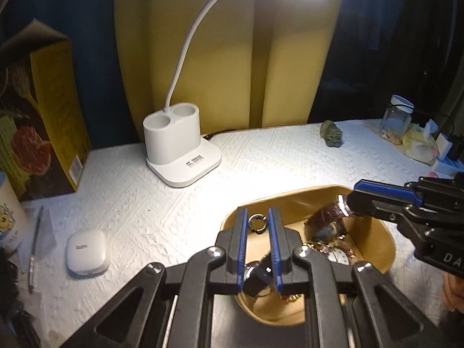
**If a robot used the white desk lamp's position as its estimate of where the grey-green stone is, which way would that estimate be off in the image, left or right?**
left

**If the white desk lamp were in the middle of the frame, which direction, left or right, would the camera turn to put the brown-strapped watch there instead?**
right

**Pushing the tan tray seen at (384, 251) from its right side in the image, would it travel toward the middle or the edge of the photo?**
the middle

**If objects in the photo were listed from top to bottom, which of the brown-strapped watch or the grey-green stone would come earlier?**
the grey-green stone

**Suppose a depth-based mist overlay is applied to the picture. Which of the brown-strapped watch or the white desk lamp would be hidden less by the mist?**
the brown-strapped watch

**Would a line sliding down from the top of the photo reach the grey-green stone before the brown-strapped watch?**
yes

